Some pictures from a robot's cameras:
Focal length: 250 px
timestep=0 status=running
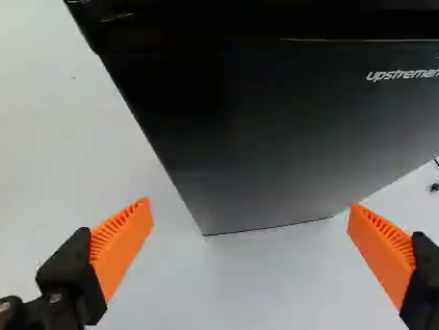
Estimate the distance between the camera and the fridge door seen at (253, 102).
Roughly 23.9 centimeters.
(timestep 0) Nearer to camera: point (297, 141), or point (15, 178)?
Looks like point (297, 141).
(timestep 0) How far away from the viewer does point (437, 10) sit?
Estimated at 16.8 centimeters.
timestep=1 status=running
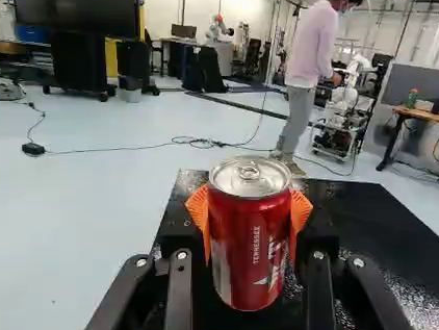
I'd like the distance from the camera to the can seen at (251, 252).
The depth is 15.4 centimeters.
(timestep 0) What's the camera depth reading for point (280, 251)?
Point (280, 251) sits about 84.4 centimeters away.
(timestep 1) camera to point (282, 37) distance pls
The depth is 702.7 centimeters.
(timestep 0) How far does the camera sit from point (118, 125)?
Maybe 103.1 centimeters.
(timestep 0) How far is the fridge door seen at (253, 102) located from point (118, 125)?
Close to 90.0 centimeters.
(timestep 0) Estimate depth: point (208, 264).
Approximately 81.0 centimeters.
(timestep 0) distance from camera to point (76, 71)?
Looks like 115.3 centimeters.
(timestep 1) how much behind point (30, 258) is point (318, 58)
Point (318, 58) is farther by 64.3 centimeters.
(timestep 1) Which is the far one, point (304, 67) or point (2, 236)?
Point (304, 67) is farther.
